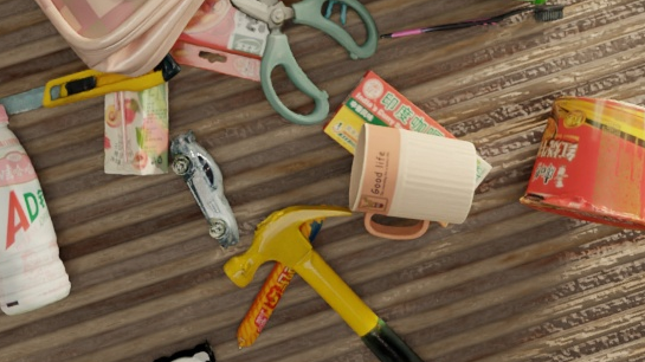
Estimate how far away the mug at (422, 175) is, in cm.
103.1
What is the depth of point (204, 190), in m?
1.042
